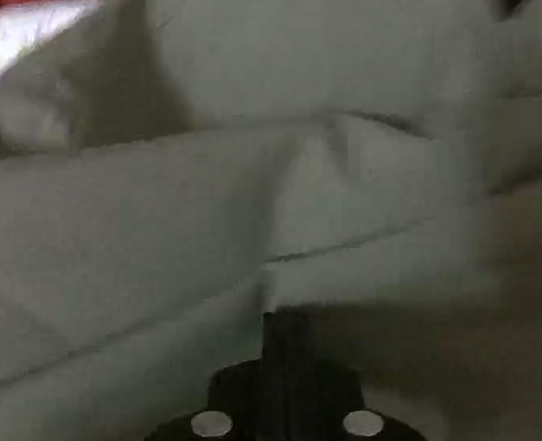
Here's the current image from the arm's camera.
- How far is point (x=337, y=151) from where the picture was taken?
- 5.1 inches
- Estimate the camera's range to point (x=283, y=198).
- 5.0 inches
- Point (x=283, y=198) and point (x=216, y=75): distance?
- 2.1 inches
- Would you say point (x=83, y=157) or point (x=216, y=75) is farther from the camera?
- Point (x=216, y=75)
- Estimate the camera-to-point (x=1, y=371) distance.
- 4.2 inches
